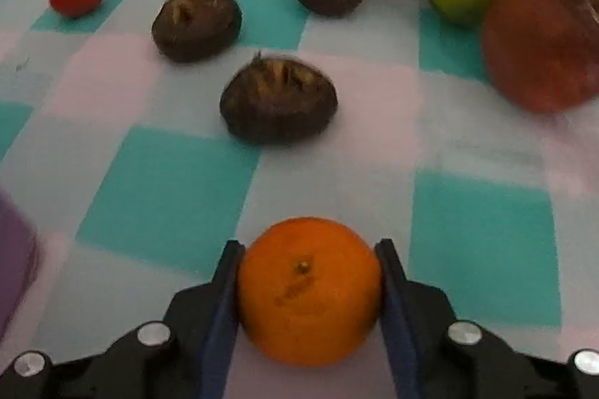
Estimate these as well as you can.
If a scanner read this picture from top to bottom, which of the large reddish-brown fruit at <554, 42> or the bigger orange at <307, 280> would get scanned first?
The large reddish-brown fruit.
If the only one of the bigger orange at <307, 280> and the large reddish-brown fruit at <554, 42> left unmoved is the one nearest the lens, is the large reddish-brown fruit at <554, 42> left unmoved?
No.
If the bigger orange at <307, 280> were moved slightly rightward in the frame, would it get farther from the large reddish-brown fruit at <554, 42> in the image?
No.
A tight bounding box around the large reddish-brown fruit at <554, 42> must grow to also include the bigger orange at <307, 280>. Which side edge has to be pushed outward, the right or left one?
Left.
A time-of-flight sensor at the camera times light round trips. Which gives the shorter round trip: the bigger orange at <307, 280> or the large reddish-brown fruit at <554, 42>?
The bigger orange.
